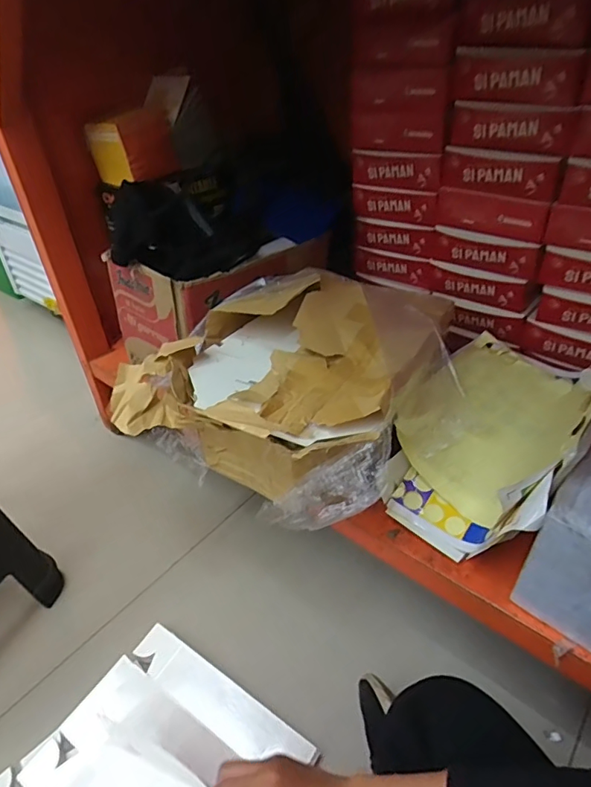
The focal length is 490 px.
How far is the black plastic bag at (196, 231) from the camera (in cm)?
81.3
